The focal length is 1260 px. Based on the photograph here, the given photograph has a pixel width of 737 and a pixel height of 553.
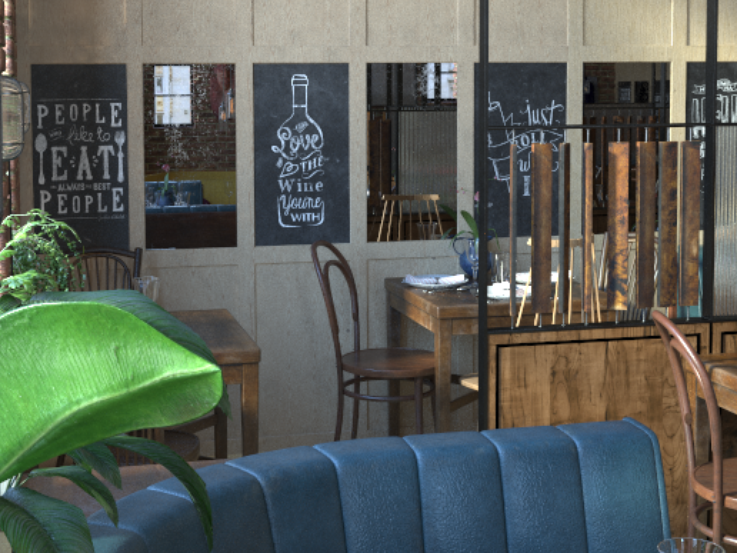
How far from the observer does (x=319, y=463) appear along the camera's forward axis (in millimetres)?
2474

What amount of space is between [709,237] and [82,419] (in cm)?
365

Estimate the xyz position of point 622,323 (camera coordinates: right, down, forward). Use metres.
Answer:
(0.76, 0.14, 3.81)

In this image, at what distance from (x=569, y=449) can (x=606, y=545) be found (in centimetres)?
20

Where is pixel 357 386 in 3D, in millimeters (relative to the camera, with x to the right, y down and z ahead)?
(-45, 454, 5292)

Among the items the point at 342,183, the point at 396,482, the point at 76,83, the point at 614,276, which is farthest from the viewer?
the point at 342,183

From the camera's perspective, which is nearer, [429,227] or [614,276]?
[614,276]

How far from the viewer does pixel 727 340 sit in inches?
154

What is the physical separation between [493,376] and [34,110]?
232cm

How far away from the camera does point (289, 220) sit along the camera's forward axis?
5304mm

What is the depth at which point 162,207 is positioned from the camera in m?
5.16

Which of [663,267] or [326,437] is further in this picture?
[326,437]

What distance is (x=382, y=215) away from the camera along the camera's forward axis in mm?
5407

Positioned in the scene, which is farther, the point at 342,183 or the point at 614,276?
the point at 342,183

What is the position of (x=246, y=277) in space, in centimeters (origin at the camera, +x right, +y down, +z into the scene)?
(-51, 0, 529)

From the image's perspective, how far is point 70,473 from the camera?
1.65 metres

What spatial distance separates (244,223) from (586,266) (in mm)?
1906

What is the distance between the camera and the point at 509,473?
8.44ft

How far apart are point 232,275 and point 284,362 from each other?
17.4 inches

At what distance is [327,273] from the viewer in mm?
5013

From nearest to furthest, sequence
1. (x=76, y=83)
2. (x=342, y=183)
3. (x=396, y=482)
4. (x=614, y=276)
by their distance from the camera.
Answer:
(x=396, y=482) → (x=614, y=276) → (x=76, y=83) → (x=342, y=183)

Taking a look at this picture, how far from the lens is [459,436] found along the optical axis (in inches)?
104

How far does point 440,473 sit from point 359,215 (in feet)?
9.56
